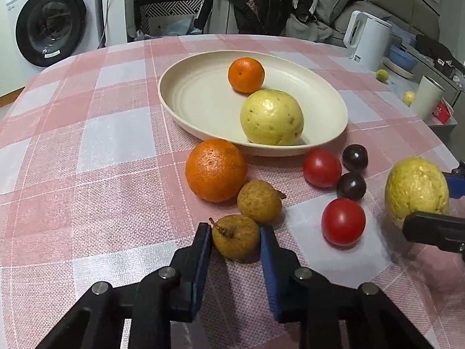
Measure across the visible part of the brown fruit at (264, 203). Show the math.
Actual size ~ 2.9 cm
Edge pixels: (240, 190), (281, 213)
Apparent size = sqrt((281 - 240)**2 + (213 - 190)**2) = 47 px
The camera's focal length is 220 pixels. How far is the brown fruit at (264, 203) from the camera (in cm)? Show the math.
Depth = focal length * actual size / apparent size = 220 * 2.9 / 47 = 13.6 cm
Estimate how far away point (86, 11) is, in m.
0.744
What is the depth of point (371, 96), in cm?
31.5
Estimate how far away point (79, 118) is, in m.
0.199
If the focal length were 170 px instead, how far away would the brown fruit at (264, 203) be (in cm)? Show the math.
Depth = focal length * actual size / apparent size = 170 * 2.9 / 47 = 10.5 cm
